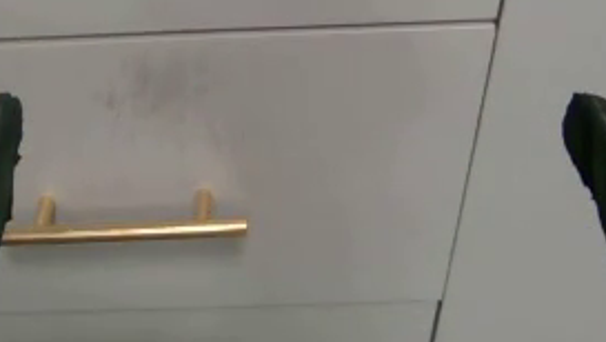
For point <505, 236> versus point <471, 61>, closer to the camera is point <471, 61>.
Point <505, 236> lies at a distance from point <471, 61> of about 16 cm.
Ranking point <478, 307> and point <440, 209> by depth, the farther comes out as point <478, 307>.
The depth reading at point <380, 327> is 57 cm.
